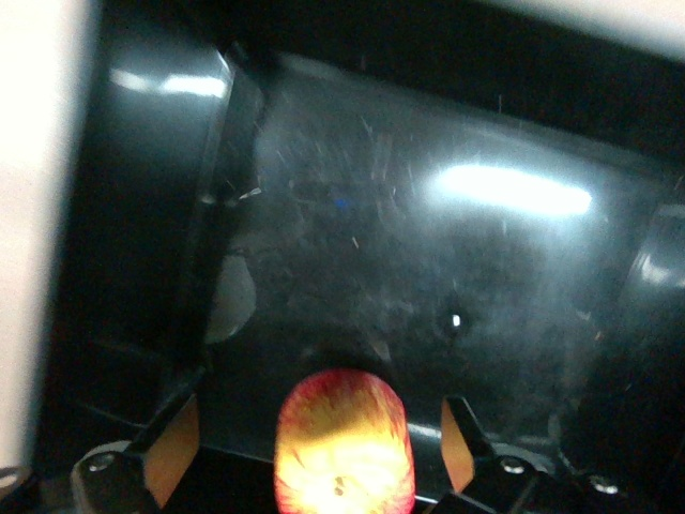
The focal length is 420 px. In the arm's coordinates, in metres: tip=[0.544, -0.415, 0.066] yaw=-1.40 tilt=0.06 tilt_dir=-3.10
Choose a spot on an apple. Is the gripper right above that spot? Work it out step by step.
Apple: pixel (344, 460)
Where the gripper would land: (326, 371)
Error right in the image ≈ 0.009 m
Error up in the image ≈ -0.023 m
Image right, in the arm's axes = (cos(yaw), sin(yaw)) = (cos(-1.40), sin(-1.40)) = (0.170, -0.985)
Image up, in the arm's axes = (-sin(yaw), cos(yaw)) = (0.985, 0.170)
Move = error right * image right + error up * image up = 0.009 * (0.170, -0.985) + (-0.023) * (0.985, 0.170) = (-0.021, -0.013) m
New position = tip + move = (0.544, -0.415) + (-0.021, -0.013) = (0.523, -0.428) m
Distance to move = sqrt((-0.021)^2 + (-0.013)^2) = 0.025 m
Lined up (within 0.02 m)? 0.025 >= 0.02, so no
